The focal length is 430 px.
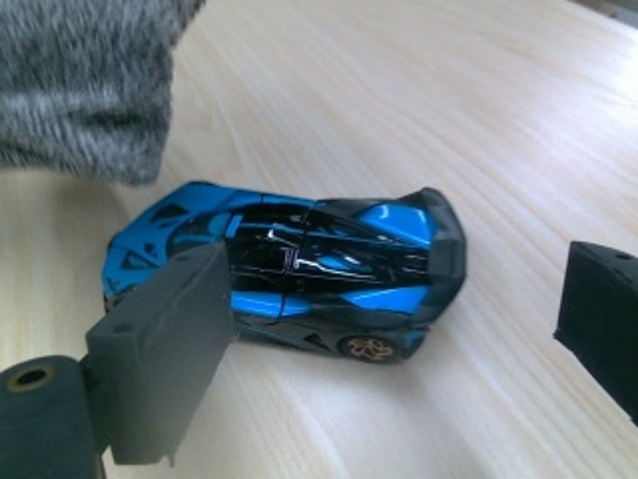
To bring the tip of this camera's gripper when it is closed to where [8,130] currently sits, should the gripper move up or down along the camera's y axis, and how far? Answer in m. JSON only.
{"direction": "up", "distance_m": 0.038}

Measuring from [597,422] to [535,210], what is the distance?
104 millimetres

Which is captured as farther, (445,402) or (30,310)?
(30,310)

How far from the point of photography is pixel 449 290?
0.498 feet

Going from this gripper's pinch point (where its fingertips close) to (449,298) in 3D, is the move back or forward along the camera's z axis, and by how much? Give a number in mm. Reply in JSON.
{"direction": "forward", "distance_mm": 39}

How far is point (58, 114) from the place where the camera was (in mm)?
135

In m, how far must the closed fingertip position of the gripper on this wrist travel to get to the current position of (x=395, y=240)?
0.058

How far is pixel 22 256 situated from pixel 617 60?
0.394m

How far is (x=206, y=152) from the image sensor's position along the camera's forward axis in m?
0.263

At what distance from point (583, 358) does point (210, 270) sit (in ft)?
0.258

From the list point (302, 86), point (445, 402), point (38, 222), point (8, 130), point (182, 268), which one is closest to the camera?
point (182, 268)

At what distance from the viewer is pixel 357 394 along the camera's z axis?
161mm

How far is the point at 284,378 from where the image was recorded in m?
0.168

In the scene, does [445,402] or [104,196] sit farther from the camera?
[104,196]

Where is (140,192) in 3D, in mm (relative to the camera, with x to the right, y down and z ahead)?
(-96, -25, 244)

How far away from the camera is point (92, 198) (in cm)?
24.4

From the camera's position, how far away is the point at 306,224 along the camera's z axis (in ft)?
0.568

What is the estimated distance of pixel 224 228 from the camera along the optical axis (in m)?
0.179

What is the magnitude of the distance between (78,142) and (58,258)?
0.103 meters

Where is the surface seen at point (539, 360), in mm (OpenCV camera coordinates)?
(86, 47, 162)

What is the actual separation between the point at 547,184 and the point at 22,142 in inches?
8.93

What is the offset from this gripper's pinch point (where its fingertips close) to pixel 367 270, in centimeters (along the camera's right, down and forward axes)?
(-0.1, 0.5, 4.9)

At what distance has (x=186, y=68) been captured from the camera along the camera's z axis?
33.1cm

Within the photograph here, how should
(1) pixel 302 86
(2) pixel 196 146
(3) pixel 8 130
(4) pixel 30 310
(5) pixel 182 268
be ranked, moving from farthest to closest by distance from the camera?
(1) pixel 302 86, (2) pixel 196 146, (4) pixel 30 310, (3) pixel 8 130, (5) pixel 182 268

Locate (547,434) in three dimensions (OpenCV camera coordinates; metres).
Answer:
(0.080, 0.068, 0.144)

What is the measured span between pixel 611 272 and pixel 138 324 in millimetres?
83

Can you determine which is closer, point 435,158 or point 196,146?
point 435,158
